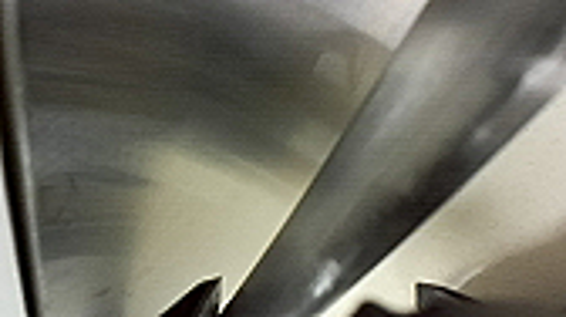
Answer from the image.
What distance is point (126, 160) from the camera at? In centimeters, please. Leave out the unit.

15.4

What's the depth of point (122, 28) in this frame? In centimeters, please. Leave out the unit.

10.8

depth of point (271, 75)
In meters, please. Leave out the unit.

0.151

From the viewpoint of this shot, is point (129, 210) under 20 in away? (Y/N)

Y

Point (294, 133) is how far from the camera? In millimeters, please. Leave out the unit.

186

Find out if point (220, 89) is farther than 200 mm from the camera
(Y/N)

N

